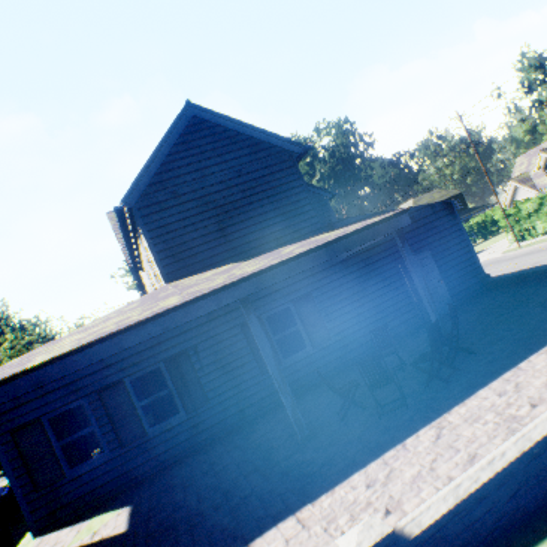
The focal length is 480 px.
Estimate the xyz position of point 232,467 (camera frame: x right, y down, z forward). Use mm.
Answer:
(-789, 4034, 10417)

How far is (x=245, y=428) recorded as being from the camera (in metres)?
13.3

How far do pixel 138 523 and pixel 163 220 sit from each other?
25.8 feet

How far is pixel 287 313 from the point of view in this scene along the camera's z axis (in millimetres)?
15192

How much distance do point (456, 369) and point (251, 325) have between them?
13.7ft

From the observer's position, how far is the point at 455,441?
6.36 metres

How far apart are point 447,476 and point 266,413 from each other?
8698 millimetres

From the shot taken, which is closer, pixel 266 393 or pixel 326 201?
pixel 266 393

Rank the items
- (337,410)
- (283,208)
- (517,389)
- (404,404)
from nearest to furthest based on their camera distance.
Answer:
1. (517,389)
2. (404,404)
3. (337,410)
4. (283,208)

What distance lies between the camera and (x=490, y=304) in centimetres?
1363

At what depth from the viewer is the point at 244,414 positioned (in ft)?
46.3

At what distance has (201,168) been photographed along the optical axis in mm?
14955

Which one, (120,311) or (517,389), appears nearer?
(517,389)

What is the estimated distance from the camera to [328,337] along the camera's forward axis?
14.9m

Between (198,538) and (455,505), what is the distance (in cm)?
459

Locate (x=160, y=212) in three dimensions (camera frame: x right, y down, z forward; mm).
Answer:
(-3172, -1774, 14507)

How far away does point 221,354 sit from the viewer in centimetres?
1425

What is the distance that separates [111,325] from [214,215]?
19.1 ft

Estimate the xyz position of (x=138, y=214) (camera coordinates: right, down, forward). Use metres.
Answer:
(-3.75, -1.70, 14.36)

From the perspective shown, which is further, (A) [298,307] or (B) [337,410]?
(A) [298,307]

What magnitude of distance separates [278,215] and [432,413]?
8922 mm

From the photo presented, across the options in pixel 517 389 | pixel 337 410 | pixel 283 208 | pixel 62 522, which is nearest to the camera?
pixel 517 389

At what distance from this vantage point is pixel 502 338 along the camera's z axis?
9.78 meters
